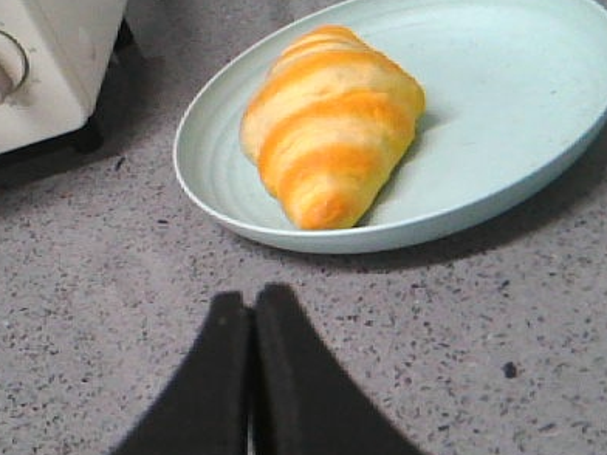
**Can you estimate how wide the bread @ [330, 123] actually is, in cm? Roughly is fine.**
about 7 cm

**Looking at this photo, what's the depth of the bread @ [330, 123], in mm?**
about 304 mm

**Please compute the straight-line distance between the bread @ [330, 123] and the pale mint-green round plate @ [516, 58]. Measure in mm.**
about 112 mm

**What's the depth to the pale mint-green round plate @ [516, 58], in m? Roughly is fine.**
about 0.36 m

